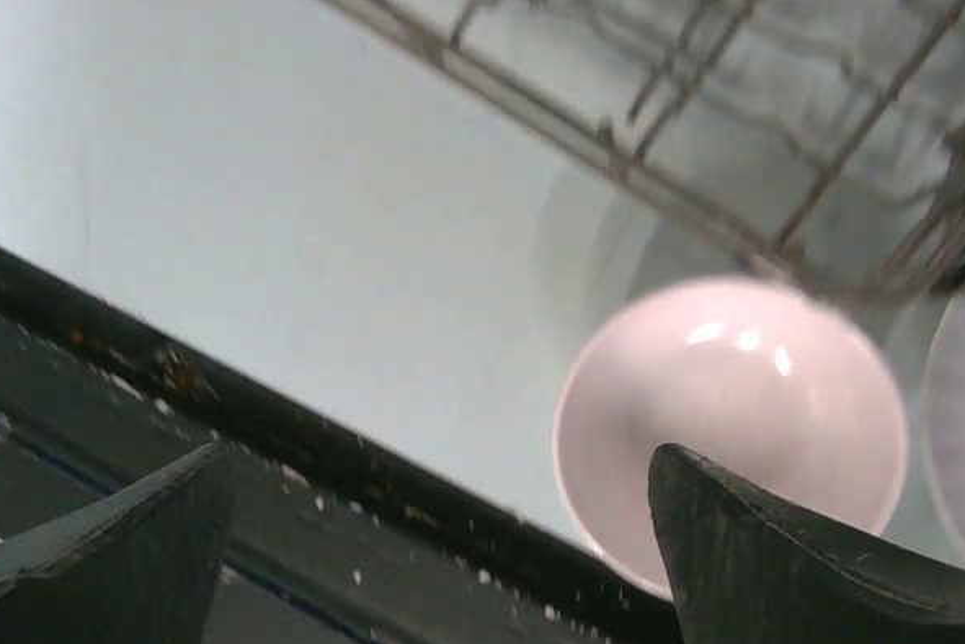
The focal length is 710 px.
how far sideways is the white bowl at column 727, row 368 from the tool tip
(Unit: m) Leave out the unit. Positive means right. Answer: +0.113
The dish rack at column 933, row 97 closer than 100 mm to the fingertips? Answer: No
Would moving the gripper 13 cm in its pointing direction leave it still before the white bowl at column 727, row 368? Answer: No
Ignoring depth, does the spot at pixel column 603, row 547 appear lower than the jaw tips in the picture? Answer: Yes
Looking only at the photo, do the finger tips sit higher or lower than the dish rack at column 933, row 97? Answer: Lower
